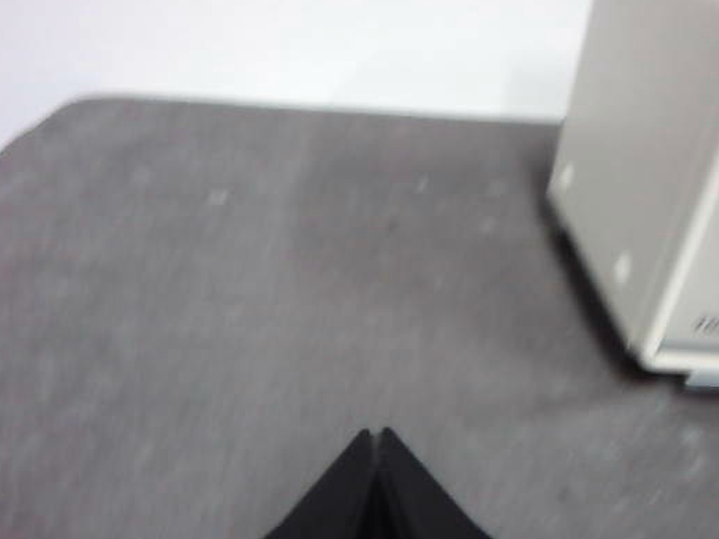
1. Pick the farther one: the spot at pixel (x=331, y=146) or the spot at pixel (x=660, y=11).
the spot at pixel (x=331, y=146)
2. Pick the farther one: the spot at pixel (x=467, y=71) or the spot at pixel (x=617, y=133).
the spot at pixel (x=467, y=71)
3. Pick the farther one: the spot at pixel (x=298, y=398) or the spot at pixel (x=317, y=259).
the spot at pixel (x=317, y=259)
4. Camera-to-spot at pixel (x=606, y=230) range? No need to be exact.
~14 inches
